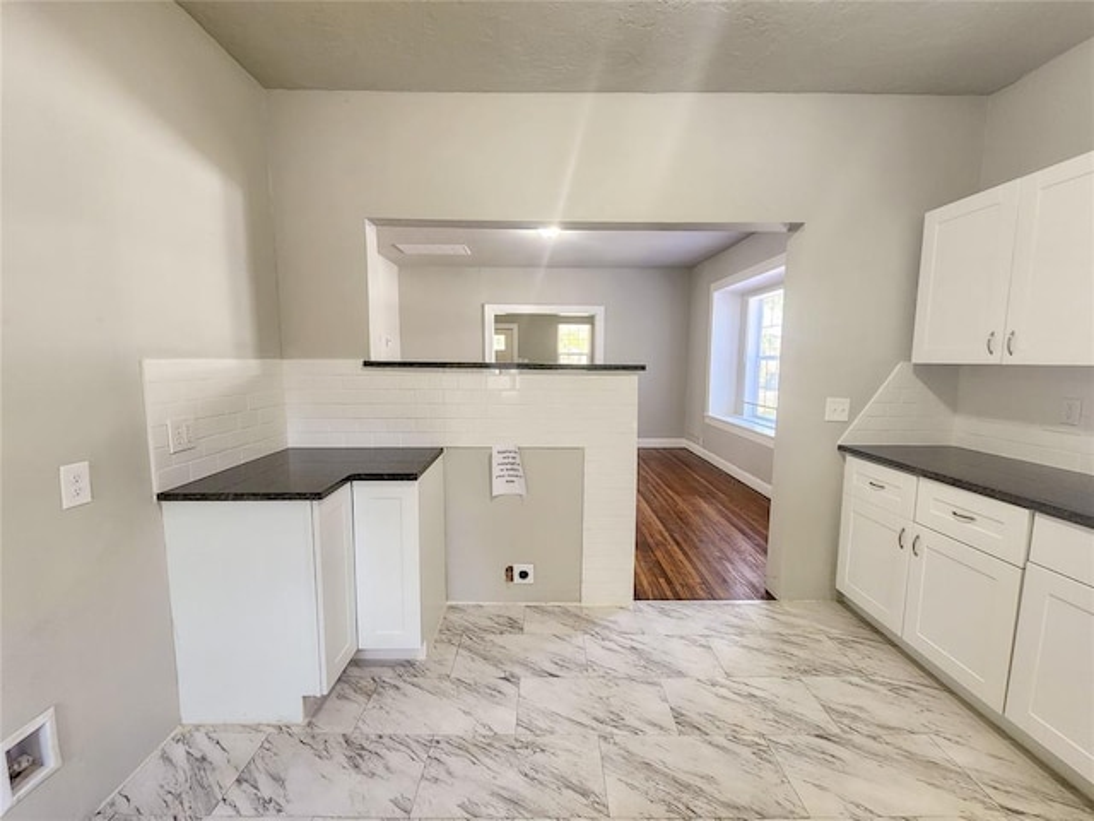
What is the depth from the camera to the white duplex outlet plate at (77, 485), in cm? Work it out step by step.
Edges: (74, 463), (77, 506)
Actual size parallel to the image plane ≈ 12.1 cm
Size in the image = √((77 − 74)² + (506 − 463)²) = 43 px
Focal length ≈ 450 px
Distance from the camera = focal length × actual size / size in the image = 450 × 12.1 / 43 = 126.6 cm
